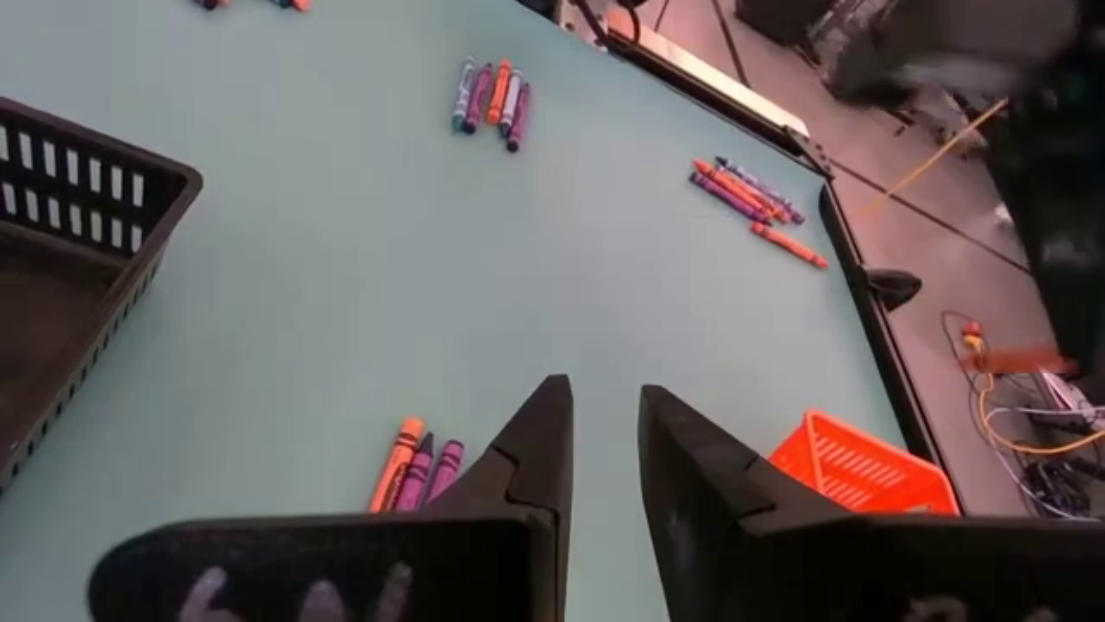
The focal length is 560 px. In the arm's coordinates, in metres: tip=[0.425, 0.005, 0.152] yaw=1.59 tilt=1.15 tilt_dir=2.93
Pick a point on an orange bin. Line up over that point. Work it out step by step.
Orange bin: pixel (860, 472)
Where the gripper would land: (401, 606)
Error right in the picture: about 0.246 m
Error up in the picture: about 0.092 m
Picture right, in the arm's axes = (cos(yaw), sin(yaw)) = (cos(1.59), sin(1.59)) = (-0.019, 1.000)
Picture up, in the arm's axes = (-sin(yaw), cos(yaw)) = (-1.000, -0.019)
Move = error right * picture right + error up * picture up = 0.246 * (-0.019, 1.000) + 0.092 * (-1.000, -0.019) = (-0.097, 0.244) m
New position = tip + move = (0.425, 0.005) + (-0.097, 0.244) = (0.328, 0.249) m
Distance to move = sqrt((-0.097)^2 + 0.244^2) = 0.263 m
Lined up already (within 0.02 m)? 0.263 >= 0.02, so no
